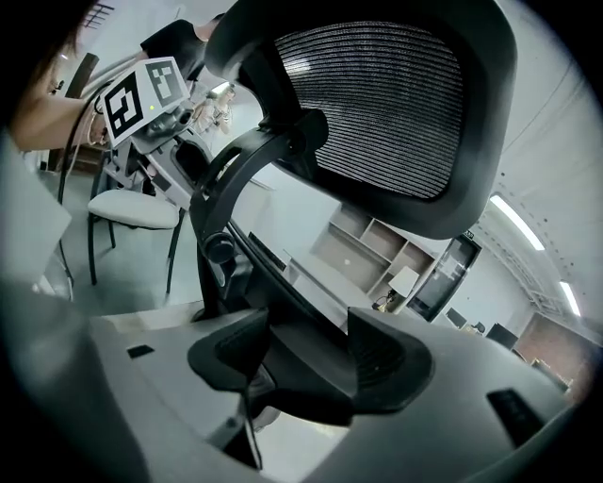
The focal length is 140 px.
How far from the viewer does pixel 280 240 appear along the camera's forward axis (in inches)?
58.44

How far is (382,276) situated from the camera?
3.269 ft

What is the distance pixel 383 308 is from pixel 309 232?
0.87m

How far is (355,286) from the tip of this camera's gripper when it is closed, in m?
1.19

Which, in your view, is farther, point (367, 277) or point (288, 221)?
point (288, 221)

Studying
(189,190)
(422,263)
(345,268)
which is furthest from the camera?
(345,268)

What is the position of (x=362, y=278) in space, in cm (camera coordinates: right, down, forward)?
(50.1, 33.1, 115.4)

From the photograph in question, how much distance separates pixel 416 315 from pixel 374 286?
3627mm

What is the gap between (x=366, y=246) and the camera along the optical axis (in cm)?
113.7

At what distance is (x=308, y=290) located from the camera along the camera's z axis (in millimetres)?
1302

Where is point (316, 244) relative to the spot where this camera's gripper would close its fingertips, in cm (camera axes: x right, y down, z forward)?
(11.9, -1.2, 119.7)

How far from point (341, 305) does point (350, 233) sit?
0.61 meters

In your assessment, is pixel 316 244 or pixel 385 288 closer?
pixel 385 288

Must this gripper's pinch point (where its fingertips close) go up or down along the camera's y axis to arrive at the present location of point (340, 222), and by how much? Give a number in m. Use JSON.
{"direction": "up", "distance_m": 0.214}

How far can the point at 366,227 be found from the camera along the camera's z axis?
1.09 m

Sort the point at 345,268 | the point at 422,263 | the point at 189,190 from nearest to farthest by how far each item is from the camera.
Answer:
the point at 189,190 < the point at 422,263 < the point at 345,268

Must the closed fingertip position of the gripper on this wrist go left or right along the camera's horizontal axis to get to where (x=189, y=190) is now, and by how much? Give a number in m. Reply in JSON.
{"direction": "left", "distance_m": 0.137}

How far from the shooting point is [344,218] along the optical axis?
1221mm

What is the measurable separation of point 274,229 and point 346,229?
752 millimetres

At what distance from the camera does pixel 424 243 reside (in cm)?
93.5

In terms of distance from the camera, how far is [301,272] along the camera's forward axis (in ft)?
3.16

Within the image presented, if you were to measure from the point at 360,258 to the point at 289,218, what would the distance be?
77.4 centimetres

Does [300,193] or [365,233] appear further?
[300,193]

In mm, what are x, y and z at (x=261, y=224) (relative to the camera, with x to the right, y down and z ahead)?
(-495, -178, 1612)

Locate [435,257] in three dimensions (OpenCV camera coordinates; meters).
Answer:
(0.977, 0.124, 0.831)

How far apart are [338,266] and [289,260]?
1.625 feet

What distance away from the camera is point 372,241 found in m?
1.10
